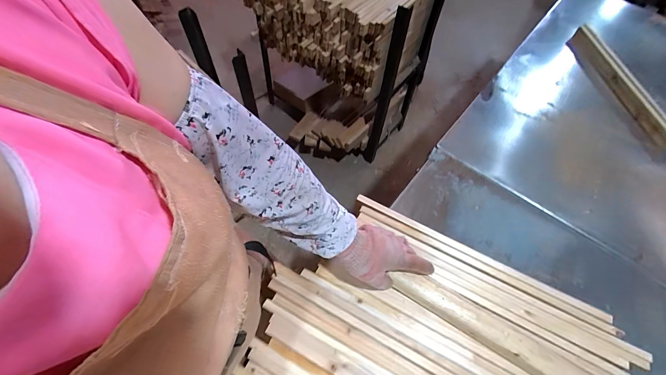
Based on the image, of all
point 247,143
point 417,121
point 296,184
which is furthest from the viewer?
point 417,121

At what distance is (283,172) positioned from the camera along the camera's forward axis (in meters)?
0.385

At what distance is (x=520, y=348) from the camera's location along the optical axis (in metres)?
0.465

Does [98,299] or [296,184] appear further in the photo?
[296,184]

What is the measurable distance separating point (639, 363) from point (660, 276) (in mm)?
222

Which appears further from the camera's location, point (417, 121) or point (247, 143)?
point (417, 121)

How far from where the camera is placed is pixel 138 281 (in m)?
0.169

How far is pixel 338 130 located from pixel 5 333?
1.306 meters

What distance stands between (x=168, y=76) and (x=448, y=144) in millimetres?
640

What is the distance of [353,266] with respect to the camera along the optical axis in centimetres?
47.3

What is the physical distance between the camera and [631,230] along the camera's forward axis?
654 mm

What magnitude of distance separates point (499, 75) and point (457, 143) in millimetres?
282

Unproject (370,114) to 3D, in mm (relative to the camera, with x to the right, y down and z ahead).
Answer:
(171, -330, 1395)

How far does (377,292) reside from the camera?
53.5 centimetres

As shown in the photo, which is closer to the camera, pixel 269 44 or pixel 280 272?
pixel 280 272

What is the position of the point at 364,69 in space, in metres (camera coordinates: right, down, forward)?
(0.108, -0.400, 1.042)

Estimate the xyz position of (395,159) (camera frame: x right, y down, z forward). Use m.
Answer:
(0.312, -0.142, 1.540)

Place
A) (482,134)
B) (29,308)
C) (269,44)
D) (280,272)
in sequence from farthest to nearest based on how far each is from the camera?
(269,44) → (482,134) → (280,272) → (29,308)

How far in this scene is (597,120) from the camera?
0.816 meters

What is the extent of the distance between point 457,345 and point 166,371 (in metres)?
0.443

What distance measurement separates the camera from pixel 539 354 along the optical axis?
46.2cm

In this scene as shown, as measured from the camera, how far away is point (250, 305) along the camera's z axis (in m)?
0.506

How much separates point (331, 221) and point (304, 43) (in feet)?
2.912
